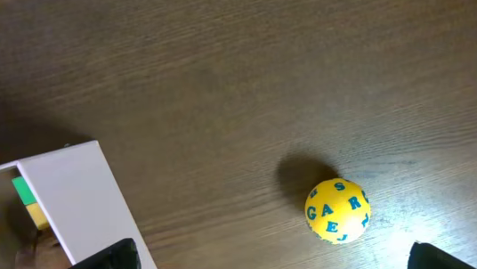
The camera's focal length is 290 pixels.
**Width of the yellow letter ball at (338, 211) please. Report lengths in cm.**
6.1

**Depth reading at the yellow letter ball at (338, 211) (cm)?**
26.5

